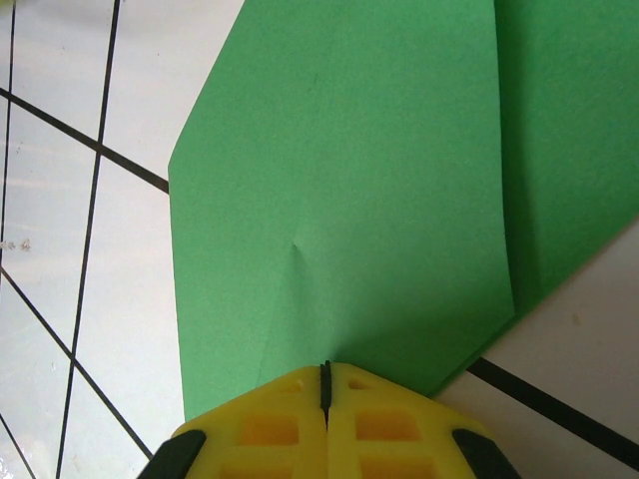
| the spot at pixel x=98, y=424 camera range | 173 millimeters |
| less depth (the spot at pixel x=32, y=448 vs the spot at pixel x=473, y=322) | The spot at pixel x=473, y=322 |
| the spot at pixel x=520, y=221 ↔ the spot at pixel x=201, y=351 distance | 100 millimeters |
| 3D dist the spot at pixel x=213, y=249 to the spot at pixel x=535, y=276 | 85 millimeters |
| the spot at pixel x=535, y=276 range from camera | 67 millimeters |
| 3D distance between the spot at pixel x=473, y=322 and the spot at pixel x=98, y=424 | 174 millimeters |
| sensor-to-spot at pixel x=201, y=351 distance | 125 millimeters |
| more distant: the spot at pixel x=520, y=221 or the spot at pixel x=213, y=249 | The spot at pixel x=213, y=249 |
